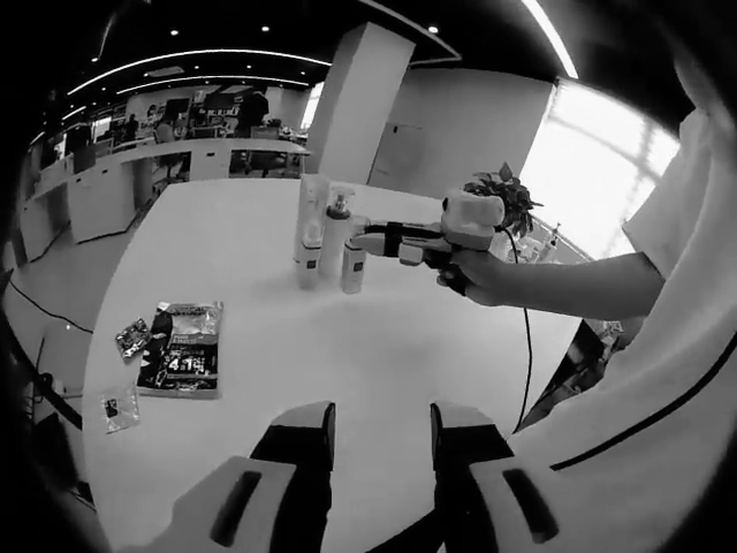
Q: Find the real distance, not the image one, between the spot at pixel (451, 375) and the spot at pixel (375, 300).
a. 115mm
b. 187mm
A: b
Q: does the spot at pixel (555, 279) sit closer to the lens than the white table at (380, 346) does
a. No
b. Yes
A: b
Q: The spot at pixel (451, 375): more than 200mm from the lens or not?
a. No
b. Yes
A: b
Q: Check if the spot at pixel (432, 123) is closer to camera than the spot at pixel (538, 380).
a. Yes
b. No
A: b
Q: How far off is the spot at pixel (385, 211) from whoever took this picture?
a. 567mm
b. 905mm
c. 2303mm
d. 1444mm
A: b
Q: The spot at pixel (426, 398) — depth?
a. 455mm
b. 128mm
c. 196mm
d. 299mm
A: d
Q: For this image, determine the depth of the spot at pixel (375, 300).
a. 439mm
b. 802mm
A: a
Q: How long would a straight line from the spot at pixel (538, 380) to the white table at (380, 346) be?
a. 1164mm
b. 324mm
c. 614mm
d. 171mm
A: b
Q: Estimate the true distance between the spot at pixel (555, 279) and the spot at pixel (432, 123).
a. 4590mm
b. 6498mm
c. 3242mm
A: c
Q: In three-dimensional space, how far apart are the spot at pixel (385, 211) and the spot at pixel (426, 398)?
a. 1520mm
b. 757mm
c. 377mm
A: b
